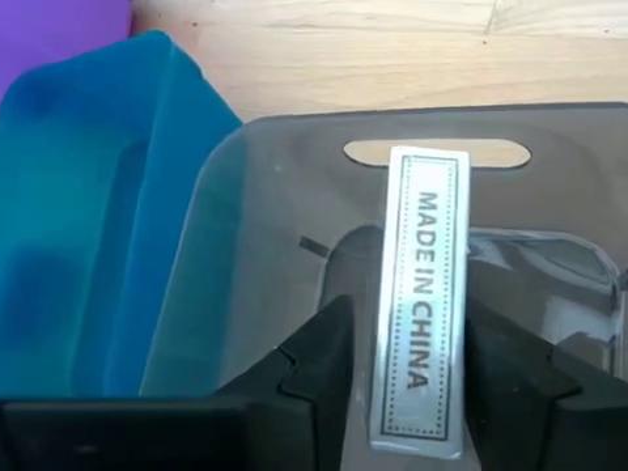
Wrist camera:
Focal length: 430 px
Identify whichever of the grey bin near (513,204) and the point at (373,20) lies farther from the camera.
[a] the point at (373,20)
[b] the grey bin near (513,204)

a

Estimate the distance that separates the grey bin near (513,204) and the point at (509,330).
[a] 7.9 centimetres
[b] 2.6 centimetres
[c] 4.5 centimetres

a

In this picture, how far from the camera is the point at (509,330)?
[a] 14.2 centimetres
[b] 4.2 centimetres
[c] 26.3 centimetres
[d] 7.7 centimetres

d

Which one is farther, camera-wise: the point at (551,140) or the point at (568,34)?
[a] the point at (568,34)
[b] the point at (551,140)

a

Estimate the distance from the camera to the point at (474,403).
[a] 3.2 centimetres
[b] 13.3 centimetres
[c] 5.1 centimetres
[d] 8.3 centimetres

d

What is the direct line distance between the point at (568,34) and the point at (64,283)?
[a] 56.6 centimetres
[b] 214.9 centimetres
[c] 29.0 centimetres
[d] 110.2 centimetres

c

